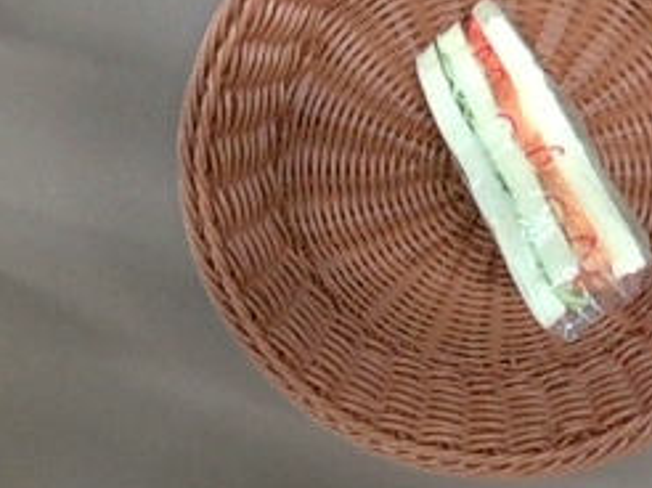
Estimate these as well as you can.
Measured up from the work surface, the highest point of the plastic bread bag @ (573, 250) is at 12.9 centimetres.
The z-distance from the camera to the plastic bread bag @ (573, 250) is 40.8 centimetres.
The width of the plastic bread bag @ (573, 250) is 5.3 centimetres.
